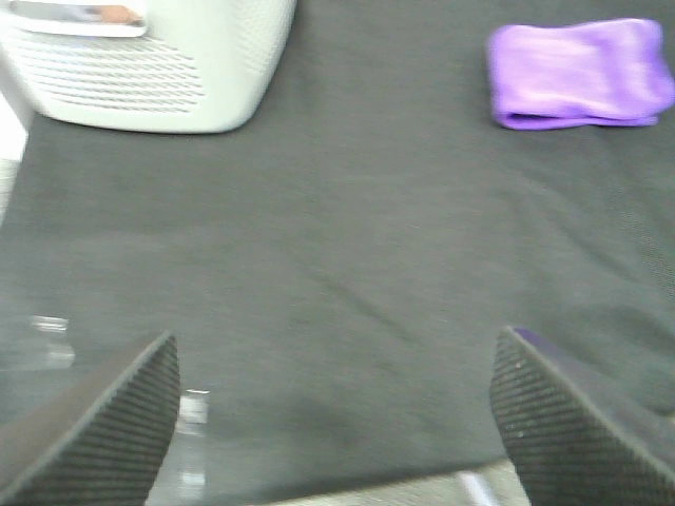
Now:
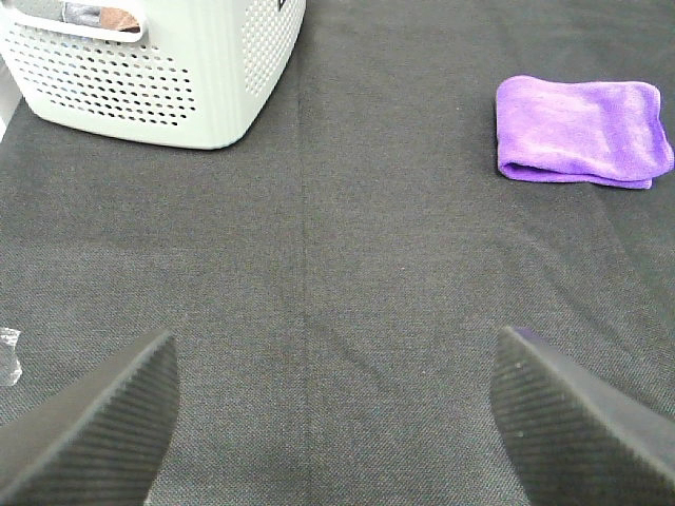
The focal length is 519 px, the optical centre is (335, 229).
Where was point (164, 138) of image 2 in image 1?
[174, 126]
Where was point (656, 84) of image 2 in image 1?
[654, 18]
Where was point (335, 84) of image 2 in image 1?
[333, 55]
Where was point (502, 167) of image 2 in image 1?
[503, 118]
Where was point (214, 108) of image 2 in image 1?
[219, 91]
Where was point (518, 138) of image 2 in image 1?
[517, 88]
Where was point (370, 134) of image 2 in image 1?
[372, 101]
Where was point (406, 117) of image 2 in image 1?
[405, 80]
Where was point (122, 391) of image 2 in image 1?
on the gripper
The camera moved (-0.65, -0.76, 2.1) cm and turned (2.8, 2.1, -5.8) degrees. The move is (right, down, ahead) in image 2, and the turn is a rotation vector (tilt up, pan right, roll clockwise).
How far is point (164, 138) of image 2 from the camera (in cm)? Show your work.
Same point in image 1: (174, 126)
Lens distortion: small
Corrected for the turn = (174, 126) rotated by (-2.8, -2.1, 5.8) degrees = (165, 134)
Shift in y = 134 - 138 = -4 px, too small to triangulate
Depth ≈ 50.9 cm
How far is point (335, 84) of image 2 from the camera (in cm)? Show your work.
Same point in image 1: (333, 55)
Lens distortion: small
Corrected for the turn = (333, 55) rotated by (-2.8, -2.1, 5.8) degrees = (330, 82)
Shift in x = 330 - 335 = -5 px, too small to triangulate
Depth ≈ 60.3 cm
